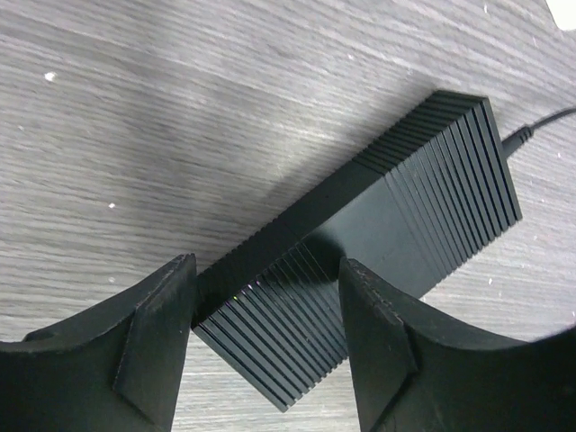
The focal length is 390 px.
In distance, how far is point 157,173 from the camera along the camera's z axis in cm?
13.8

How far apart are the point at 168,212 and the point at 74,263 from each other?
3.9 cm

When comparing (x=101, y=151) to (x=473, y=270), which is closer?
(x=101, y=151)

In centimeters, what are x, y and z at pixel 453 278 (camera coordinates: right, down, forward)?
(9.1, 3.5, 21.7)

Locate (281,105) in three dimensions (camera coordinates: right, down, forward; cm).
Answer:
(-0.3, -4.1, 14.7)

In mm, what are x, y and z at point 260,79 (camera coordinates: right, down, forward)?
(-10, -49, 140)

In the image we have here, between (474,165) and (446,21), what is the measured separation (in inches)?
2.35

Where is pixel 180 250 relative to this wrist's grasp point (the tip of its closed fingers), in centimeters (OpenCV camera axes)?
(-3.4, -0.5, 0.3)

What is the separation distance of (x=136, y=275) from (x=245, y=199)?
0.052m

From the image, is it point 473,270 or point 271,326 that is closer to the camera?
point 271,326

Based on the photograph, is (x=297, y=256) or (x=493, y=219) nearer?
(x=297, y=256)

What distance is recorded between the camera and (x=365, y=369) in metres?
0.104

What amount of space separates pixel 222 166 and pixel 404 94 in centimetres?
8.2

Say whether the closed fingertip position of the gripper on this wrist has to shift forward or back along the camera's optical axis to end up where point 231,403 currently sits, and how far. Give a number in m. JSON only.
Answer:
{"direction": "forward", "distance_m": 0.042}

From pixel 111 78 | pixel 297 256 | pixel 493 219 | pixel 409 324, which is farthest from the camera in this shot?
pixel 493 219

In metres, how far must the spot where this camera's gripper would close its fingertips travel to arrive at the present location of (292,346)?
0.035

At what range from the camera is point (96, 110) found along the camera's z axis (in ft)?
0.407

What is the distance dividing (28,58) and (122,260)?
0.073 meters

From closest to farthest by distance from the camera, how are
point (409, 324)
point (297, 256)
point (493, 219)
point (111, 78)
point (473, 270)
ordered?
point (409, 324), point (111, 78), point (297, 256), point (493, 219), point (473, 270)

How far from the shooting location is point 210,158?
0.471 ft

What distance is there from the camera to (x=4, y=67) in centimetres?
11.1

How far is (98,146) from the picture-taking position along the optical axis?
128mm

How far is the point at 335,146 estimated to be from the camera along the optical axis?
0.529 feet

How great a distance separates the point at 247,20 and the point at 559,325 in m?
0.288

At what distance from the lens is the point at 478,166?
6.29 inches

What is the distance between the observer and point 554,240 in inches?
9.44

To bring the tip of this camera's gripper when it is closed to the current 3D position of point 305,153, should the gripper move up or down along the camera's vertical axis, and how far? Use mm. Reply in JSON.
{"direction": "up", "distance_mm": 44}
